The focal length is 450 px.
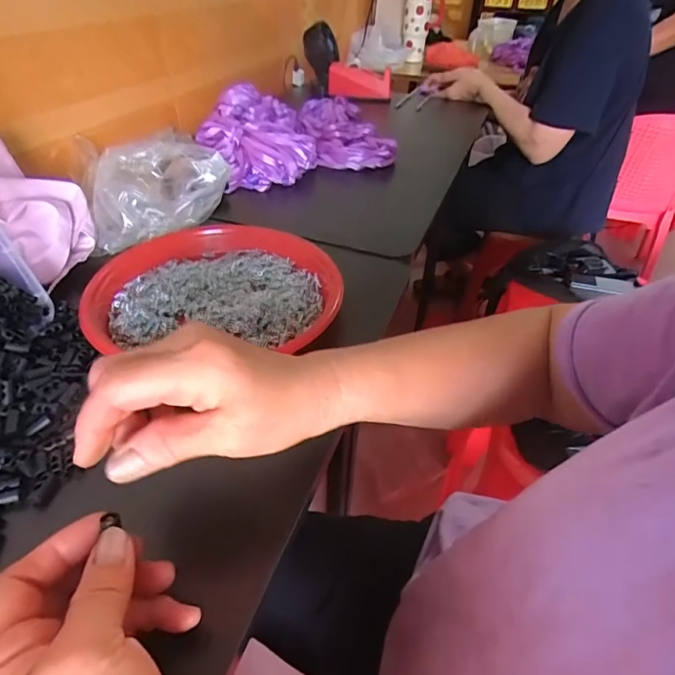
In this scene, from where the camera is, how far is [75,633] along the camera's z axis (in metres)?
0.17

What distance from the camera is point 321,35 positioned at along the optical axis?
1.03 meters

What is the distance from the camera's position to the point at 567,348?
32.3 centimetres

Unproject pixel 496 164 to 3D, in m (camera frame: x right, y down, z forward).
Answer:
(0.394, -0.428, 1.119)

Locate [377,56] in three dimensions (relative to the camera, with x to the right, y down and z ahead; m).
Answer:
(0.133, -0.936, 1.503)

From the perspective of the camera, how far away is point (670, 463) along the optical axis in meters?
0.19

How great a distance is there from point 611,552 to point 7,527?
34.2 centimetres

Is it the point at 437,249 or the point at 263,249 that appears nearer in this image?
the point at 263,249

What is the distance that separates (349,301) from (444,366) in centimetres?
30.9

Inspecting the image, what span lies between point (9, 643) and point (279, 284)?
0.34 m

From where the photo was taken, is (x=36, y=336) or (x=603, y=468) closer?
(x=603, y=468)

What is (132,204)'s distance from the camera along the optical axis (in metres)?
0.48

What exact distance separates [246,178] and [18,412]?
46.7cm

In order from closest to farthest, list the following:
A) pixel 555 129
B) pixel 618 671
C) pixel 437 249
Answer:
pixel 618 671, pixel 555 129, pixel 437 249

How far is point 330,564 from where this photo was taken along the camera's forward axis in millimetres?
483

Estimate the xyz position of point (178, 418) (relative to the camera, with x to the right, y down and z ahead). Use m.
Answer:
(-0.080, 0.040, 0.226)

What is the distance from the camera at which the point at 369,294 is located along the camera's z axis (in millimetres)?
601

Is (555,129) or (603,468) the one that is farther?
(555,129)

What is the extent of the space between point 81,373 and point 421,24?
1573 mm

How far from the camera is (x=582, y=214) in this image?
1.23 meters

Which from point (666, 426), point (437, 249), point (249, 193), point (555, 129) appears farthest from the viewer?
point (437, 249)

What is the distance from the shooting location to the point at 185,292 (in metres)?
0.45

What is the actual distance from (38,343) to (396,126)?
3.186ft
